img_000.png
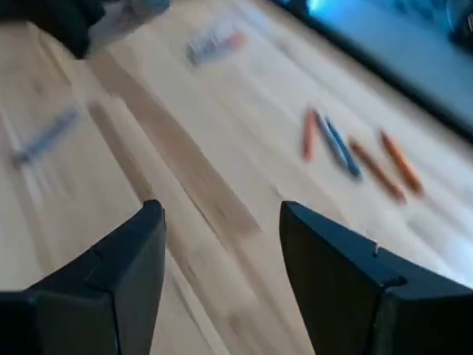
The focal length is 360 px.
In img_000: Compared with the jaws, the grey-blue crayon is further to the left in the image.
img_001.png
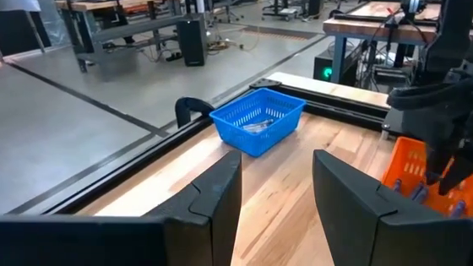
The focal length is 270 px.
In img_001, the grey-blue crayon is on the right.
